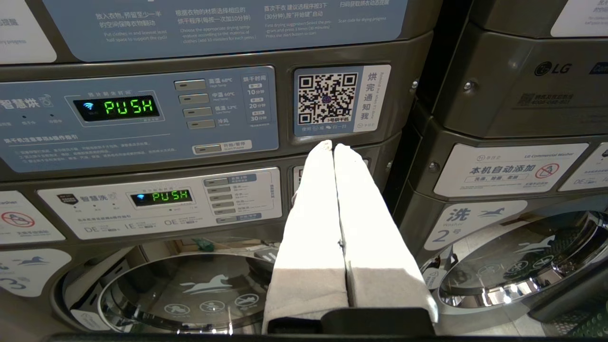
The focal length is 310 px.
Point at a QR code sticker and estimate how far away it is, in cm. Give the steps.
Location: (326, 89)
Endpoints: (298, 99), (354, 97)
Apparent span = sqrt((354 - 298)^2 + (99 - 97)^2) = 56 px
Real span: about 6.2 cm
Distance from the camera = focal length * real span / apparent span = 310 * 6.2 / 56 = 34.3 cm
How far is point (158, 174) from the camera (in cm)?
36.7
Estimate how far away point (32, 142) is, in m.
0.31
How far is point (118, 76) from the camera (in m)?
0.28
